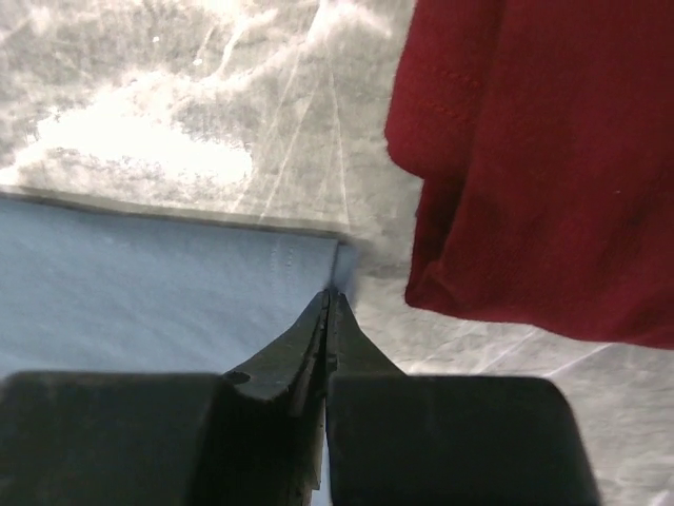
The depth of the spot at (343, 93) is 12.7 centimeters.
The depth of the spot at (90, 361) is 19.9 centimeters.
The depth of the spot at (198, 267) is 16.3 centimeters.
